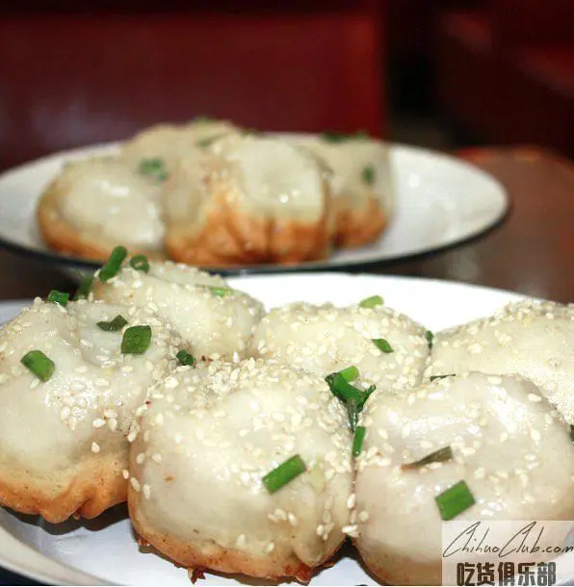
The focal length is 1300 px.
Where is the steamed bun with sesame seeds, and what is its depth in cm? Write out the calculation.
Position in the image: (242, 471)
Endpoints: (132, 447), (350, 490)
Span in pixels = √((350 - 132)² + (490 - 447)²) = 222 px
Real span ≈ 5.5 cm
Depth = focal length · real span / span in pixels = 1300 · 5.5 / 222 = 32.2 cm
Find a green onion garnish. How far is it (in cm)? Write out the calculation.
Position in the image: (349, 395)
Endpoints: (334, 373), (359, 412)
Span in pixels = √((359 - 334)² + (412 - 373)²) = 46 px
Real span ≈ 1.2 cm
Depth = focal length · real span / span in pixels = 1300 · 1.2 / 46 = 33.9 cm
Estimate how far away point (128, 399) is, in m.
0.336
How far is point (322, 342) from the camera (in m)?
0.369
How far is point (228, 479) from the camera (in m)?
0.315
